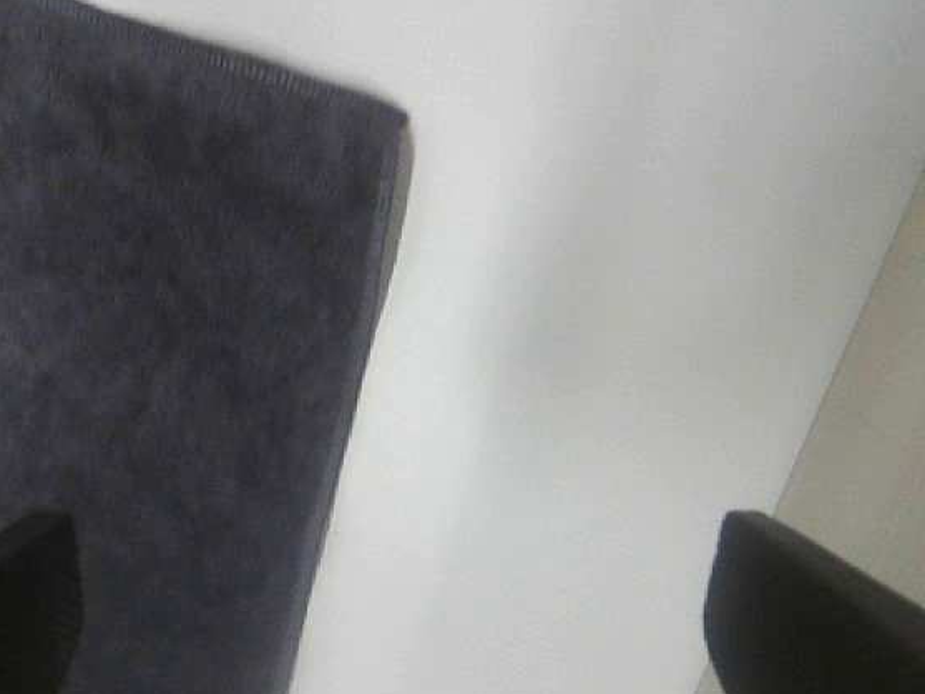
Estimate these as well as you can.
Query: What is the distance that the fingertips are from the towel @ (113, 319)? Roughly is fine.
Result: around 197 millimetres
